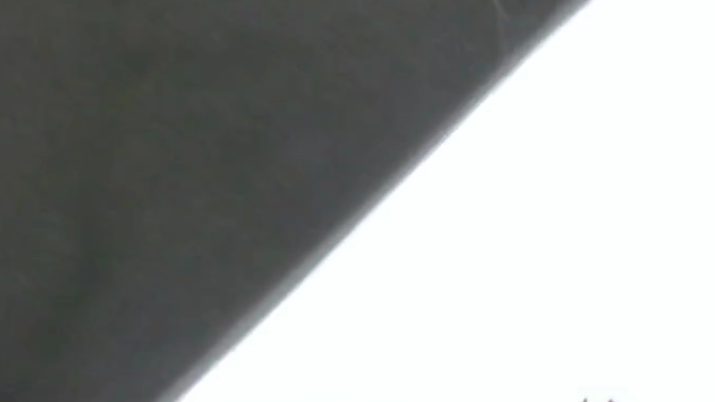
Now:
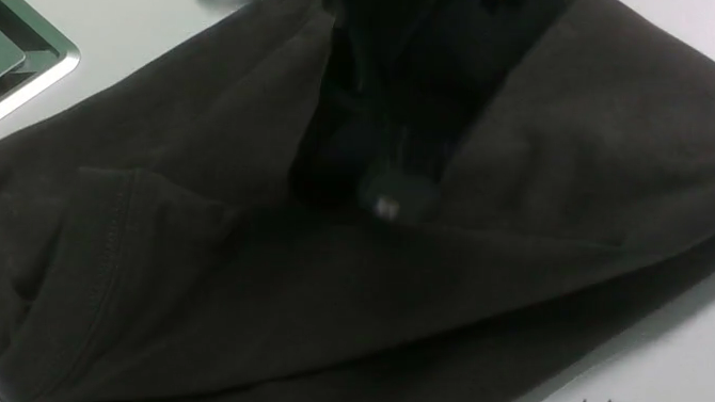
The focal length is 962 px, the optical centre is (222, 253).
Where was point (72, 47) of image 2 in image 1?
out of view
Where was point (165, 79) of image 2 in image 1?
out of view
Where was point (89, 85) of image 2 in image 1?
out of view
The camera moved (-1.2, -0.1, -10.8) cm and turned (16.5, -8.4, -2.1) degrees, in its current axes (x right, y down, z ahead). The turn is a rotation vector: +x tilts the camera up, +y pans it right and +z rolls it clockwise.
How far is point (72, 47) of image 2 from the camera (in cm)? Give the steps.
Same point in image 1: out of view, so can't triangulate
Depth by eye ≈ 49.4 cm
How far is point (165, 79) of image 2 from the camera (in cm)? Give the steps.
Same point in image 1: out of view, so can't triangulate
Depth by eye ≈ 46.1 cm
